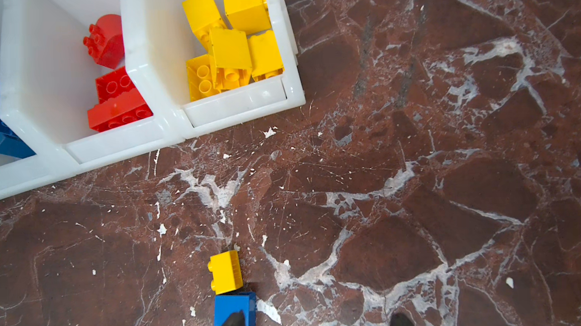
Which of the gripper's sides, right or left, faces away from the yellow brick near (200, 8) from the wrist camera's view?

right

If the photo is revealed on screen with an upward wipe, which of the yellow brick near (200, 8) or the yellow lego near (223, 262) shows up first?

the yellow lego

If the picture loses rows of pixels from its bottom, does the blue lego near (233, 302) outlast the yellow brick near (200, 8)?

no

